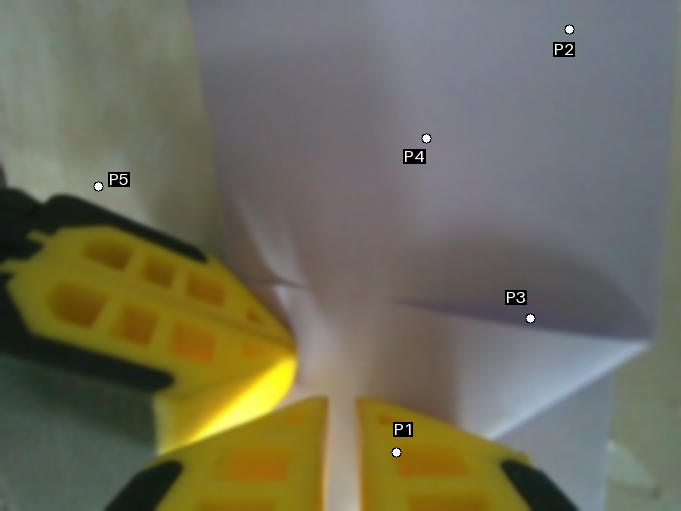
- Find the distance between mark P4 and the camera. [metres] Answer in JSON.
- {"estimate_m": 0.081}
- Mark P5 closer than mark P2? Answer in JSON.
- {"estimate": false}
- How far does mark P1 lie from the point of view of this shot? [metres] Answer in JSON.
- {"estimate_m": 0.068}
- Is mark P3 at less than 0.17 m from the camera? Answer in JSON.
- {"estimate": true}
